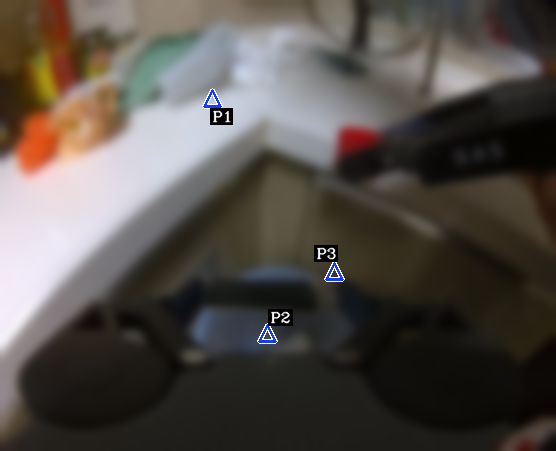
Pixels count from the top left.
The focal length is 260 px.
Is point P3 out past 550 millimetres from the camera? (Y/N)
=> N
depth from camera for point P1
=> 280 millimetres
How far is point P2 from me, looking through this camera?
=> 495 millimetres
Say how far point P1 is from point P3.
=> 293 millimetres
